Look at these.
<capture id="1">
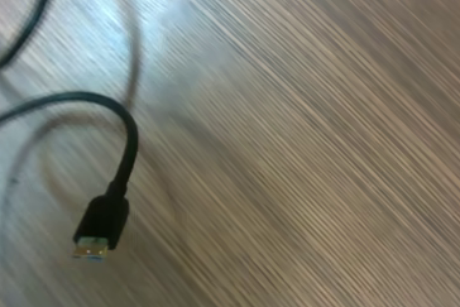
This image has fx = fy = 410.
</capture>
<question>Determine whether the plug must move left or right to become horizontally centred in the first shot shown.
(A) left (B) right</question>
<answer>B</answer>
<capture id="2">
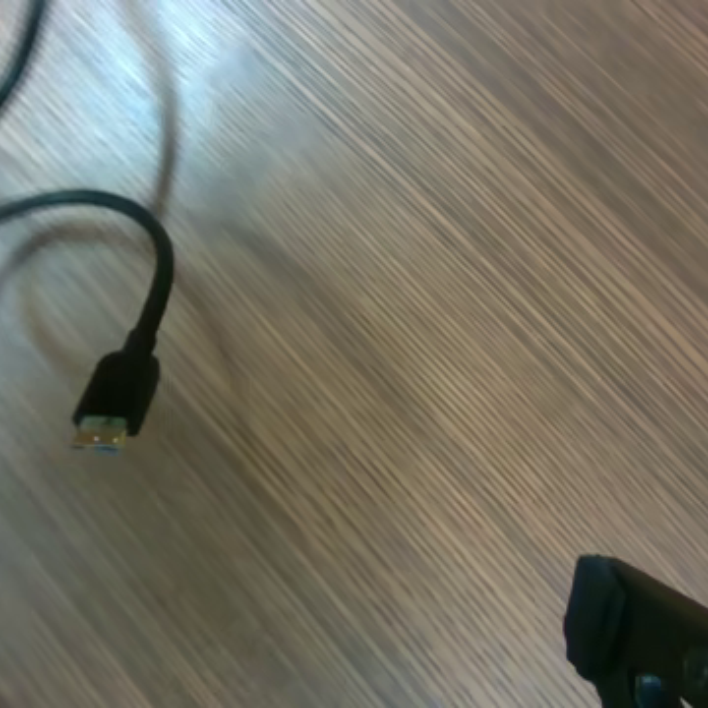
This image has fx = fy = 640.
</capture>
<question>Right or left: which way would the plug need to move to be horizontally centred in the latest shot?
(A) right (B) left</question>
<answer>A</answer>
